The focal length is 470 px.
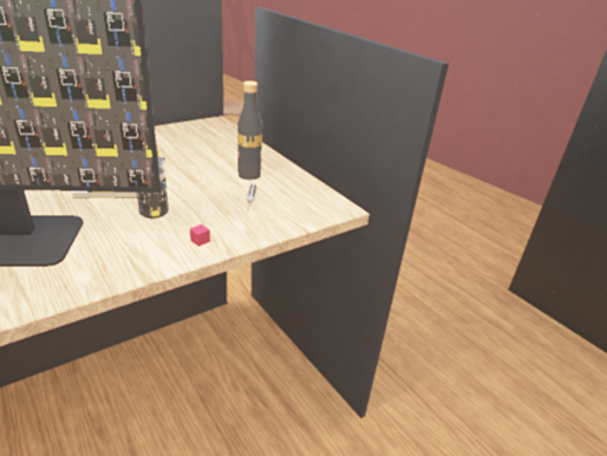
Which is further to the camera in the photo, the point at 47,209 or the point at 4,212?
the point at 47,209

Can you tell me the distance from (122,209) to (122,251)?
161mm

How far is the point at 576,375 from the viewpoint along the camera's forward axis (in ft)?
6.027

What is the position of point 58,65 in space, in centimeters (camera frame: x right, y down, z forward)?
(-38.2, -25.3, 73.7)

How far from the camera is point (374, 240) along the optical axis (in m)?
1.292

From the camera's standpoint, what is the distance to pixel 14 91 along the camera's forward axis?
0.750 m

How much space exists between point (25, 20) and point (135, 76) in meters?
0.166

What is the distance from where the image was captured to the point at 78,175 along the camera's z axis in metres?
0.835

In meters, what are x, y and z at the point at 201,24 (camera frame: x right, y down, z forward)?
(-0.301, -0.599, 1.409)

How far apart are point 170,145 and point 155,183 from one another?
0.512 m

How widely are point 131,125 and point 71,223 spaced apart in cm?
28.2

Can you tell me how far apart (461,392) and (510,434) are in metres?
0.203

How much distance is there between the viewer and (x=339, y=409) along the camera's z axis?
161.2 cm

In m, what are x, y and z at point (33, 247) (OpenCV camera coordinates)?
(-0.503, 0.036, 0.867)

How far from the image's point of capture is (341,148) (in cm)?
131.0

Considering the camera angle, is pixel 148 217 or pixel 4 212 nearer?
pixel 4 212

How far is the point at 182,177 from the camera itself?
117.5cm

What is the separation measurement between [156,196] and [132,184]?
11.6 cm

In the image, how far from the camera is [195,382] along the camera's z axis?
1660mm

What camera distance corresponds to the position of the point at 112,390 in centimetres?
160.1
